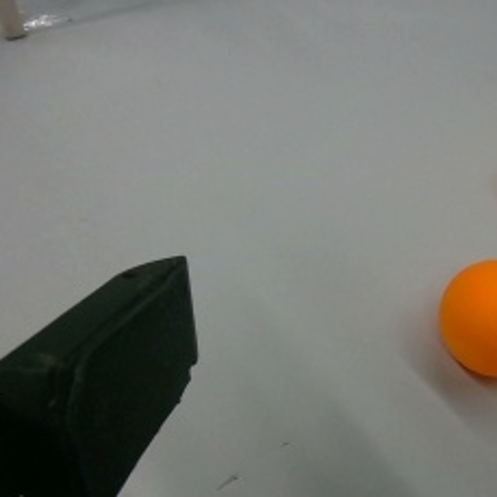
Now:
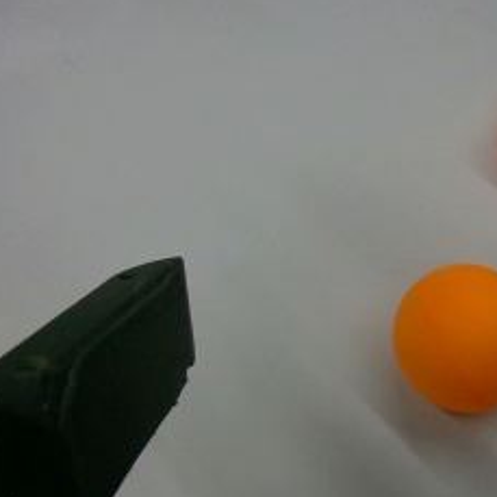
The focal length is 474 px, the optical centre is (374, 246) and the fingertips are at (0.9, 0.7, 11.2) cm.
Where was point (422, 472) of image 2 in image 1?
[457, 425]
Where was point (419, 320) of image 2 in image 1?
[464, 298]
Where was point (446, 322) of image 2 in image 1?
[486, 299]
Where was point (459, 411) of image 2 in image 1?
[491, 375]
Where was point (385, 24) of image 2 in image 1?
[422, 78]
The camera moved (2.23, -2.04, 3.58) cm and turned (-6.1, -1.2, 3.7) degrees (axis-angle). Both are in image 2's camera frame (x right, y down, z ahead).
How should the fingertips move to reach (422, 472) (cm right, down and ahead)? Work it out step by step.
Same point in image 1: (457, 425)
Lens distortion: small
With the camera's turn undone = (457, 425) rotated by (6.1, 1.2, -3.7) degrees = (474, 364)
Disparity in y = 364 - 472 = -108 px
Pixels from centre = 364 - 246 = 118 px
Depth = (focal length * move down - pixels from centre * move ahead) / disparity = (474 * (-2.04) - 118 * 3.58) / (-108) = (-966.96 - 422.44) / (-108) = -1389.4 / (-108) = 12.9 cm
Right of the camera = (x - centre x) * depth / focal length = (422 - 374) * 12.9 / 474 = 1.3 cm
Down from the camera = (y - centre y) * depth / focal length = (472 - 246) * 12.9 / 474 = 6.2 cm
Offset = (right, down, depth) - fingertips = (1.3, 6.2, 12.9) - (0.9, 0.7, 11.2) = (0.4, 5.5, 1.7) cm
Between the fingers? no
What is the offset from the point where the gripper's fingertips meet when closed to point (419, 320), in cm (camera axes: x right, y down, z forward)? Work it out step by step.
Same point in image 1: (464, 298)
Lens distortion: small
With the camera's turn undone = (464, 298) rotated by (6.1, 1.2, -3.7) degrees = (475, 241)
Disparity in y = 241 - 320 = -79 px
Pixels from centre = 241 - 246 = -5 px
Depth = (focal length * move down - pixels from centre * move ahead) / disparity = (474 * (-2.04) - (-5) * 3.58) / (-79) = (-966.96 - (-17.9)) / (-79) = -949.06 / (-79) = 12.0 cm
Right of the camera = (x - centre x) * depth / focal length = (419 - 374) * 12.0 / 474 = 1.1 cm
Down from the camera = (y - centre y) * depth / focal length = (320 - 246) * 12.0 / 474 = 1.9 cm
Offset = (right, down, depth) - fingertips = (1.1, 1.9, 12.0) - (0.9, 0.7, 11.2) = (0.2, 1.2, 0.8) cm
Between the fingers? maybe
